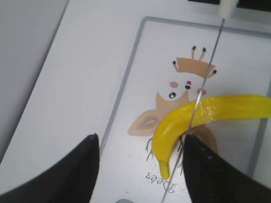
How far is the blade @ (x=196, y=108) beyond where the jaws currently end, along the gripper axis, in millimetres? 161 millimetres
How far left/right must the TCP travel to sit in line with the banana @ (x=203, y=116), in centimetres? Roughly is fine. right: 9 centimetres
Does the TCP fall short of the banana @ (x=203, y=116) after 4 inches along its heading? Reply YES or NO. YES
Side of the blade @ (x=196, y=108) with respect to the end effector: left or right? right
